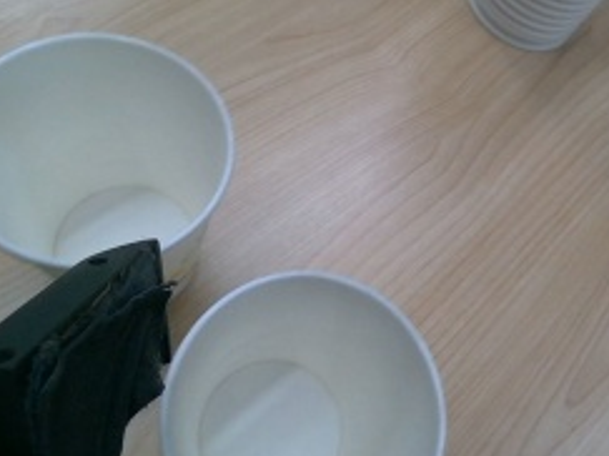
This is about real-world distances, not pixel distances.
A straight line from the spot at column 469, row 369 to the spot at column 18, row 93 would be 19.3 cm long.
The estimated distance from the spot at column 181, row 336 to the spot at column 497, row 304 is 14.0 cm.
The Euclidean distance from the spot at column 502, row 234 to the spot at column 487, row 184 measures 2.8 cm.
